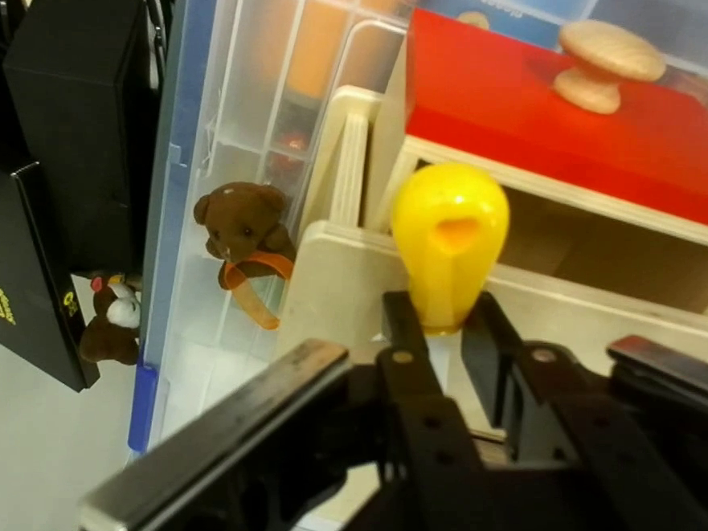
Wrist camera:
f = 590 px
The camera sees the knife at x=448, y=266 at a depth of 15 cm.
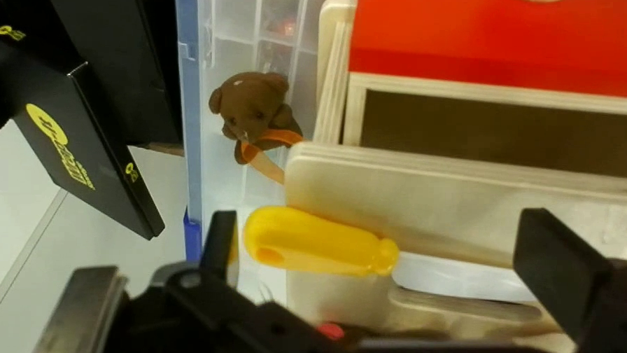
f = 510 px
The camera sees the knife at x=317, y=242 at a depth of 17 cm.
